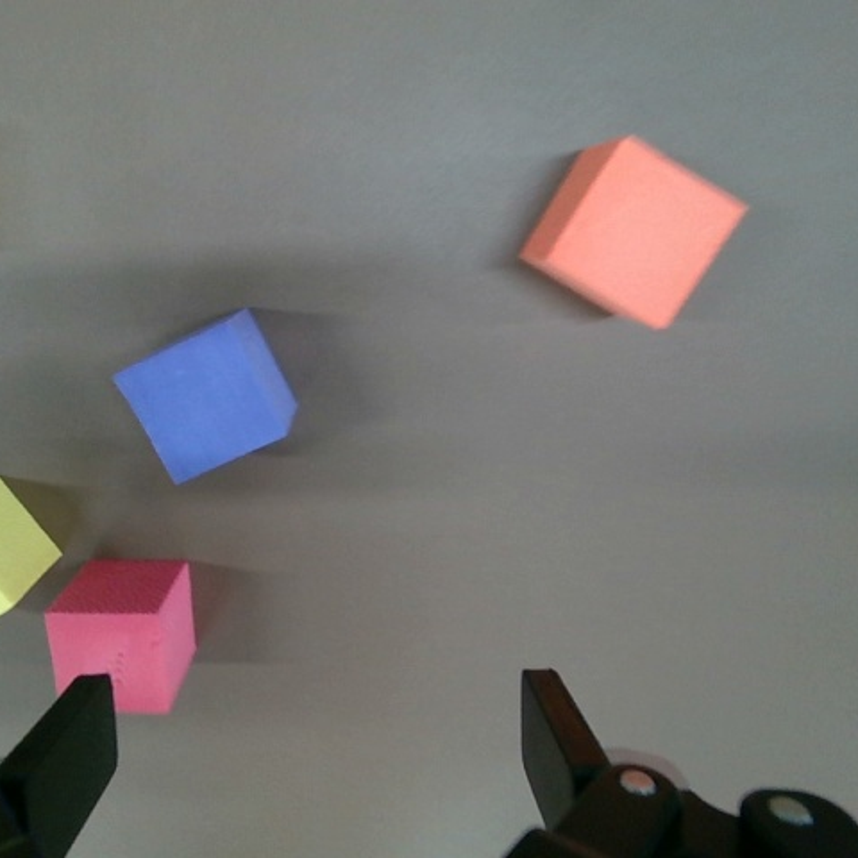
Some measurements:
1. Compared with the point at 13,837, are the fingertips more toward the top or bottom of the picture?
Top.
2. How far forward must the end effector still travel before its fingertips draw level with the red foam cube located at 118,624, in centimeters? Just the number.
18.9
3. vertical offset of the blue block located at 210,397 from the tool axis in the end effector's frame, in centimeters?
up: 5.7
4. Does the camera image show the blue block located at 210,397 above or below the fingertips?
Above.
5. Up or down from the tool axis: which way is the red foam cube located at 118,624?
down
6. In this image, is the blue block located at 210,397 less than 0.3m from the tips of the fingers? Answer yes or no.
Yes.
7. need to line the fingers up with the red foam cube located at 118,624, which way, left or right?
left
